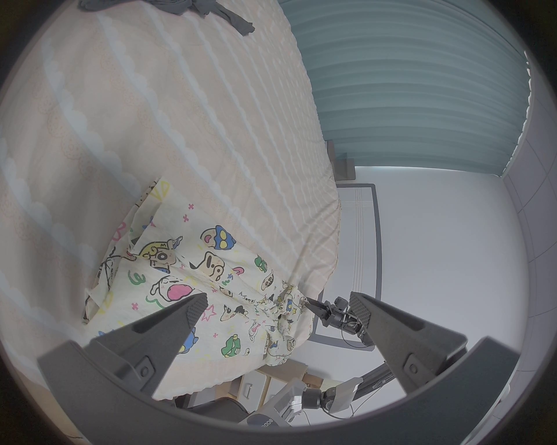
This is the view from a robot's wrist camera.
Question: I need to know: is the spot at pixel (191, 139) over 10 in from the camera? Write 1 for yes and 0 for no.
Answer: 0

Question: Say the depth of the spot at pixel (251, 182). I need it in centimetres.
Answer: Around 28.7 cm.

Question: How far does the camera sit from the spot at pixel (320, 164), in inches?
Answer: Estimated at 36.5 in.

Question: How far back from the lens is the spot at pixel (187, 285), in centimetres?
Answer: Roughly 14.7 cm from the viewpoint.

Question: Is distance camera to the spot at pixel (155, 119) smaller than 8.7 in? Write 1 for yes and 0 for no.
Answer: 1

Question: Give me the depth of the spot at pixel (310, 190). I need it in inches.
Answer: 27.0 in from the camera.

